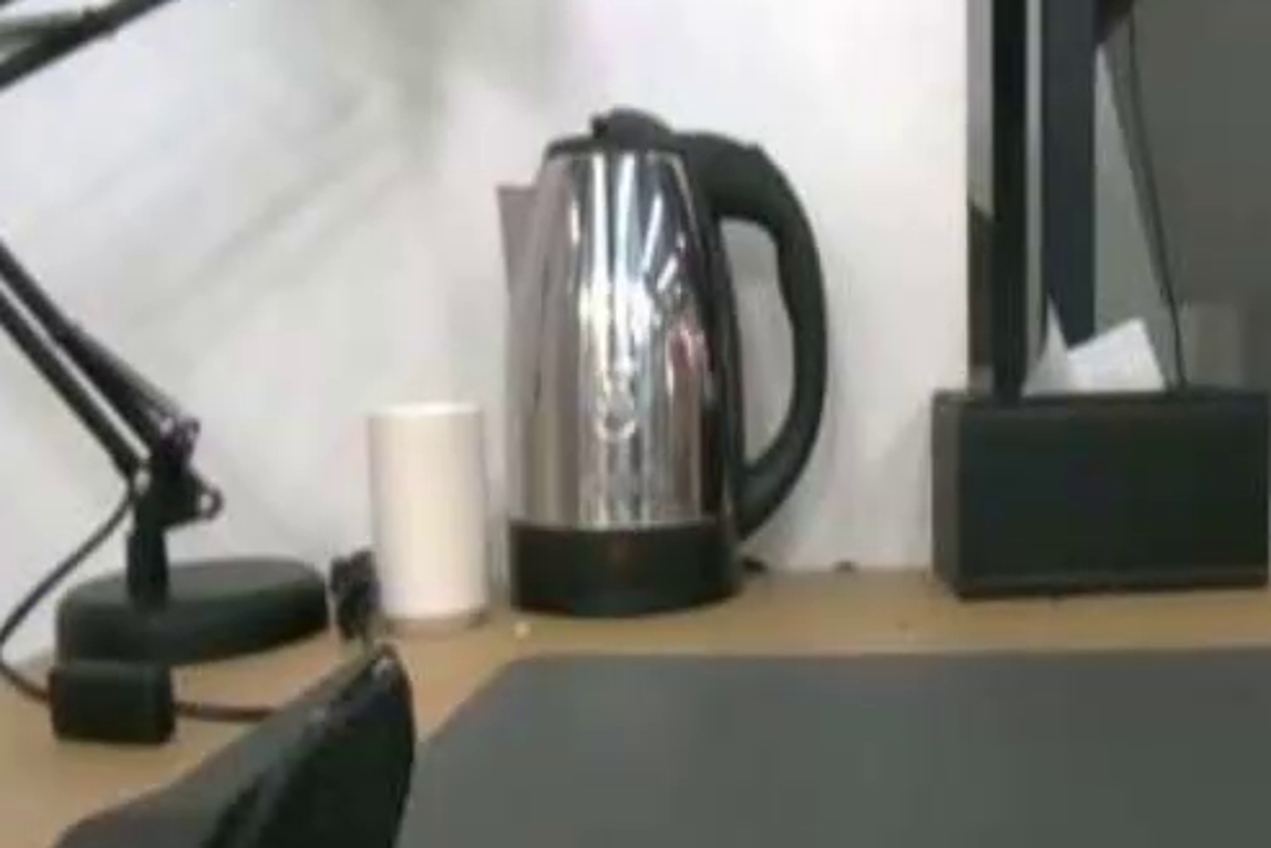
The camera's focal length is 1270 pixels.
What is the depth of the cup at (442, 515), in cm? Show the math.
Real size ≈ 6.2 cm
Opposite edges: (374, 519), (485, 513)
Size in pixels = √((485 − 374)² + (519 − 513)²) = 111 px
Depth = focal length × real size ÷ size in pixels = 1270 × 6.2 ÷ 111 = 70.9 cm
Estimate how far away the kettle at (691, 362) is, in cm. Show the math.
Real size ≈ 20.0 cm
Opposite edges: (512, 364), (827, 361)
Size in pixels = √((827 − 512)² + (364 − 361)²) = 315 px
Depth = focal length × real size ÷ size in pixels = 1270 × 20.0 ÷ 315 = 80.6 cm
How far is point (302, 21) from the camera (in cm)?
88.1
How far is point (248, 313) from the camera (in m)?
0.905
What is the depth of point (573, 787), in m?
0.459
